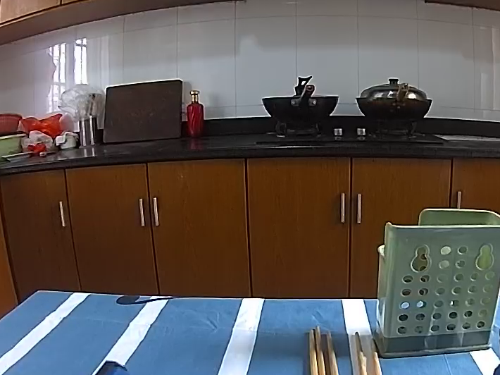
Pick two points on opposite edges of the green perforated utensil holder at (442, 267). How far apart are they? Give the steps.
Real span ≈ 15.7 cm
Opposite edges: (443, 352), (447, 209)
Span in pixels = √((447 - 443)² + (352 - 209)²) = 143 px
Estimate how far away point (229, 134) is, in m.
2.047
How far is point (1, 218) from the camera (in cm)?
159.1
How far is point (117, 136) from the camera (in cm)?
197.6
